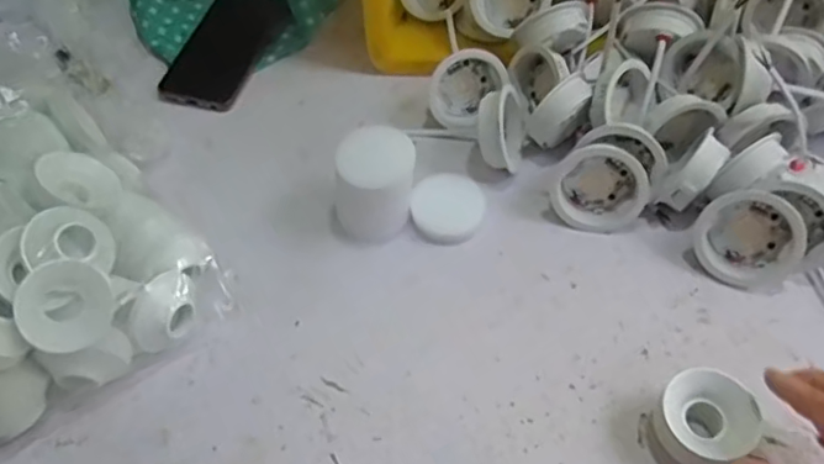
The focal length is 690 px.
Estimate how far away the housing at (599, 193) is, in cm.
54.6
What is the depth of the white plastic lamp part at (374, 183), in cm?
52.6
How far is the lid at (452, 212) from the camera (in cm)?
55.8
